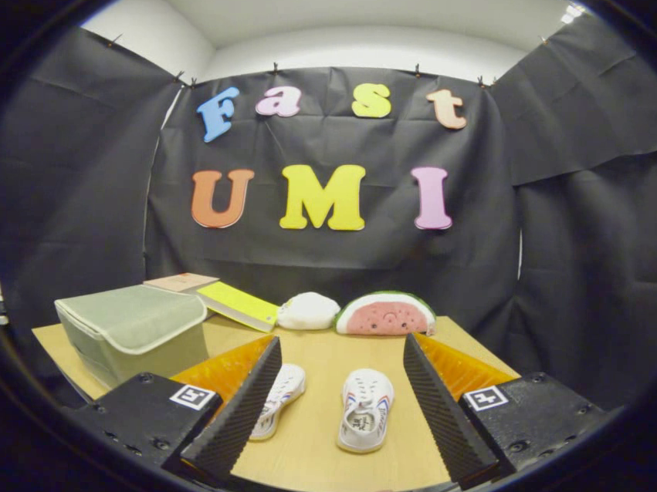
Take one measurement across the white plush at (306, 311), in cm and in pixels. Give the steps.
Physical span ≈ 18.0 cm
Opposite edges: (277, 311), (340, 311)
Span in pixels = 340 − 277 = 63 px
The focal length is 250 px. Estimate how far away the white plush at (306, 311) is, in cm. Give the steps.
Depth = focal length × physical span / span in pixels = 250 × 18.0 / 63 = 71.4 cm
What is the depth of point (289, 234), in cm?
97.8
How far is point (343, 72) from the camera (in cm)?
101.5
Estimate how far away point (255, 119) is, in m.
1.03
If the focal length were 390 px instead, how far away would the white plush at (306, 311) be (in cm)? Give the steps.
Depth = focal length × physical span / span in pixels = 390 × 18.0 / 63 = 111.4 cm
